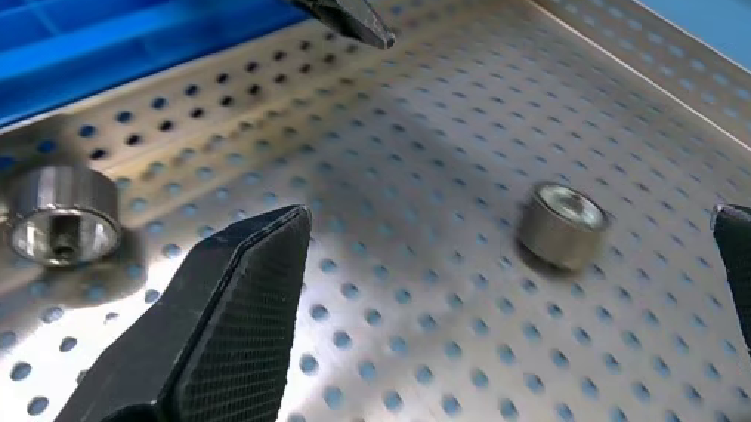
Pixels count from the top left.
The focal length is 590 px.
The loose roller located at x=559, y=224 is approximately 36 mm in width.
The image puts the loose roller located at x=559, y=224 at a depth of 244 mm.
